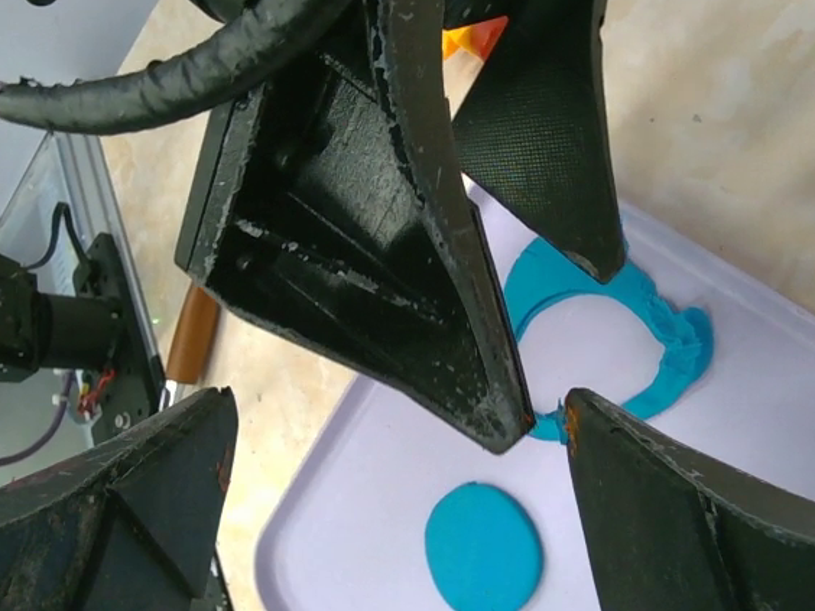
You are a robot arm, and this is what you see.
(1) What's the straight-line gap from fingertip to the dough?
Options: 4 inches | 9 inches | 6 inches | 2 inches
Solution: 6 inches
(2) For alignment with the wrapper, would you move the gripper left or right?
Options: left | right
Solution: right
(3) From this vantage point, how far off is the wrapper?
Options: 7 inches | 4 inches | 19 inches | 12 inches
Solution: 12 inches
